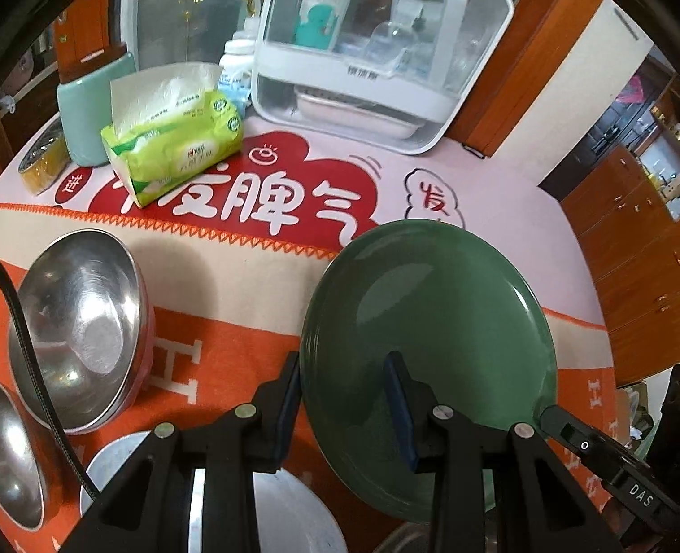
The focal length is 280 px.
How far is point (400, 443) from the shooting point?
0.254ft

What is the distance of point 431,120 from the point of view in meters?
0.28

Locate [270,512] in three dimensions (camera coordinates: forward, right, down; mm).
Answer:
(122, -45, 148)

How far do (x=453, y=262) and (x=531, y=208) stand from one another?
1.256 feet

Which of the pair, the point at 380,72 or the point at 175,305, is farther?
the point at 380,72

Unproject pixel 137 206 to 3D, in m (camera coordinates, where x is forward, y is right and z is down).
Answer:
(0.210, -0.196, -0.071)

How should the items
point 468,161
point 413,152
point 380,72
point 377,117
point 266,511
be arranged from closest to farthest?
point 266,511 → point 380,72 → point 377,117 → point 413,152 → point 468,161

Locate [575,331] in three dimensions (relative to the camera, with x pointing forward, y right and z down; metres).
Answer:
(0.288, 0.346, 0.076)

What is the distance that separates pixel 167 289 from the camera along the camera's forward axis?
0.602 ft

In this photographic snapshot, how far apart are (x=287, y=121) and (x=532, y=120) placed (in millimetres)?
438

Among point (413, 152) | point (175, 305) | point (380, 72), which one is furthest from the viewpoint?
point (413, 152)

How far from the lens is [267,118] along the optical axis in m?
0.31

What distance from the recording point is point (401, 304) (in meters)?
0.15

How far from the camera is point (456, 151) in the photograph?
16.22 inches

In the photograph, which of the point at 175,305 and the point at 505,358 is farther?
the point at 175,305

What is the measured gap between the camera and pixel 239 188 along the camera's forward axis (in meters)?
0.25

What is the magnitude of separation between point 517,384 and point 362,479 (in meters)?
0.12

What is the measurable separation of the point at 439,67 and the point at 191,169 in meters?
0.29

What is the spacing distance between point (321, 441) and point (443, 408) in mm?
52

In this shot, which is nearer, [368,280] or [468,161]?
[368,280]

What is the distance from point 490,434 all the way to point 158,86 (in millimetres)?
334

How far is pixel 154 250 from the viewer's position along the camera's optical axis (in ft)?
0.64

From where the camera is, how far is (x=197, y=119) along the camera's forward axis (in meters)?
0.21
